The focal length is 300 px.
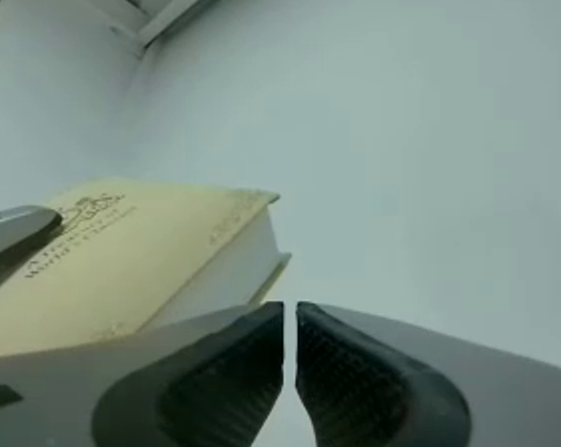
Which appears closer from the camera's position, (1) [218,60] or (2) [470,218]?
(2) [470,218]

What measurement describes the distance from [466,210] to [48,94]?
2015 millimetres

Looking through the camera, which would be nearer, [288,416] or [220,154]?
[288,416]

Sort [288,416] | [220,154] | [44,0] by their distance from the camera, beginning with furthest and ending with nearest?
[44,0]
[220,154]
[288,416]

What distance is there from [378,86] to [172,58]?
1.409m

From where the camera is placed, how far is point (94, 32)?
1535 mm

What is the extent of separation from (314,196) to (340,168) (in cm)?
9.2

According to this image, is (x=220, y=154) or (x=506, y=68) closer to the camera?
(x=506, y=68)

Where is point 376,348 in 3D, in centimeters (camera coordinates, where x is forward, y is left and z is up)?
(8.0, -2.5, -3.4)

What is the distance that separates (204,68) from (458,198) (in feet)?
3.991

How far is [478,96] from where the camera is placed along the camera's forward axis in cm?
49.8

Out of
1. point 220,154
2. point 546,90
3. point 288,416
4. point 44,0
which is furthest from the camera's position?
point 44,0

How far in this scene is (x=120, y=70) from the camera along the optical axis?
5.592 ft

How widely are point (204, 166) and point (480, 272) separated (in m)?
0.891

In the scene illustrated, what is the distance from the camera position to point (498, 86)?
0.473m

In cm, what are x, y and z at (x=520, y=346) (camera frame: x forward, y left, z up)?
(39.0, -35.7, -20.8)

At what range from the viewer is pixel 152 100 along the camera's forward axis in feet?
5.078

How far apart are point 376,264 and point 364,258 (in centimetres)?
2.9

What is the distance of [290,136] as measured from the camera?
815mm

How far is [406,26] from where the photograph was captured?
630 mm

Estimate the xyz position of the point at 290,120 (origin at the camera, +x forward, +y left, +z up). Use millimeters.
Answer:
(828, -27, 293)

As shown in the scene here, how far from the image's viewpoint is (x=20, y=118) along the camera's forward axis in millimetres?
1293

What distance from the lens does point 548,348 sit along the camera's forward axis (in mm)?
361
